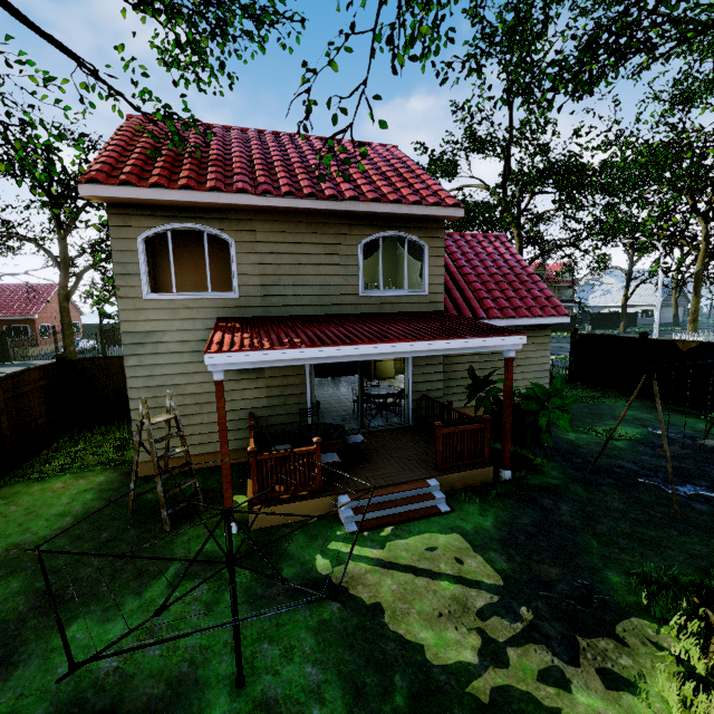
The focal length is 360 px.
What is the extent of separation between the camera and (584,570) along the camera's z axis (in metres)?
5.08

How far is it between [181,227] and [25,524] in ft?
21.3

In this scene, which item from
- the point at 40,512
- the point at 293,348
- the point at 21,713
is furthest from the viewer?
the point at 40,512

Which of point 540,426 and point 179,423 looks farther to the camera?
point 540,426

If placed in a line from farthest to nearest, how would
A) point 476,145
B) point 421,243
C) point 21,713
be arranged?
point 476,145 → point 421,243 → point 21,713

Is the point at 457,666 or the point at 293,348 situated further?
the point at 293,348

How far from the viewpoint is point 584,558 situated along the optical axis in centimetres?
532

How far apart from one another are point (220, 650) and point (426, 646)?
7.62 feet

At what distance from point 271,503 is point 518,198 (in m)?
19.4

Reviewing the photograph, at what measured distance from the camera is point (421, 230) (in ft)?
31.6

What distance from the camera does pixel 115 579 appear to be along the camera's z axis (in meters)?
5.14

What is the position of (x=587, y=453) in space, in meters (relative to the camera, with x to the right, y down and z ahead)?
(5.79, 2.42, 8.97)

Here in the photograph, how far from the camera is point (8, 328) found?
33438mm

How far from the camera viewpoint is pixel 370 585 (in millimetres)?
4914

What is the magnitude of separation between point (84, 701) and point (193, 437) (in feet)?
17.7

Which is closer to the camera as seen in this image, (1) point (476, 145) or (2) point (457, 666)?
(2) point (457, 666)

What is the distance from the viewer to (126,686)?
3662 mm

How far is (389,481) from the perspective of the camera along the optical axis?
7.03 m

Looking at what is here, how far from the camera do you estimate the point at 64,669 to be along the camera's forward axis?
3852 millimetres

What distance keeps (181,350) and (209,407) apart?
4.90 ft

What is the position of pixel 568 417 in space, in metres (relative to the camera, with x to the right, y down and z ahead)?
(4.32, 1.24, 7.29)

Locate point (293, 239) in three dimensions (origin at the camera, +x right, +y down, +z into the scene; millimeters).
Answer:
(-1531, -2859, 8672)

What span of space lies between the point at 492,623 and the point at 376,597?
4.70ft
